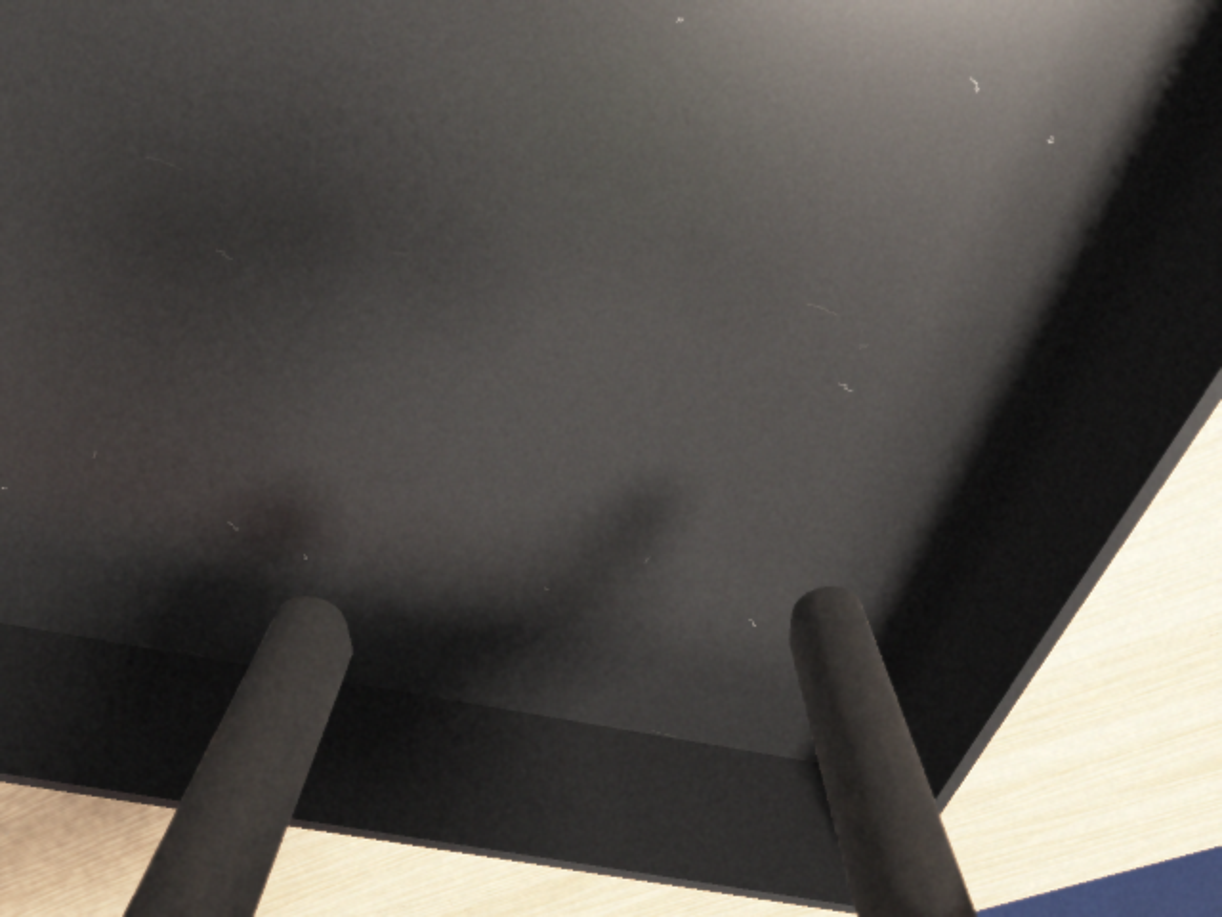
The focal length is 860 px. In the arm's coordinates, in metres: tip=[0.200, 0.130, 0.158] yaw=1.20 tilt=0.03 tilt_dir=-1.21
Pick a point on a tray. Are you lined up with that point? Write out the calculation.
Tray: pixel (583, 388)
Spot straight below the gripper: (589, 413)
Error right in the image ~ -0.002 m
Error up in the image ~ 0.007 m
Image right, in the arm's axes = (cos(yaw), sin(yaw)) = (cos(1.20), sin(1.20)) = (0.362, 0.932)
Image up, in the arm's axes = (-sin(yaw), cos(yaw)) = (-0.932, 0.362)
Move = error right * image right + error up * image up = -0.002 * (0.362, 0.932) + 0.007 * (-0.932, 0.362) = (-0.007, 0.001) m
Target = tip + move = (0.200, 0.130) + (-0.007, 0.001) = (0.193, 0.131) m
Distance to move = sqrt((-0.007)**2 + 0.001**2) = 0.007 m
Lined up (within 0.02 m)? 0.007 < 0.02, so yes
